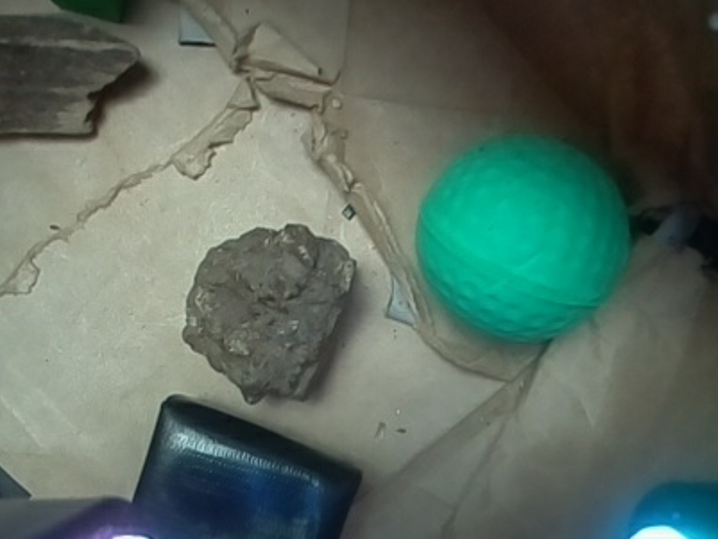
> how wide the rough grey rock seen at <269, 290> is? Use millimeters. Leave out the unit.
28
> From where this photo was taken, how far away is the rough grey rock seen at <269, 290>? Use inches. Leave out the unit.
4.3
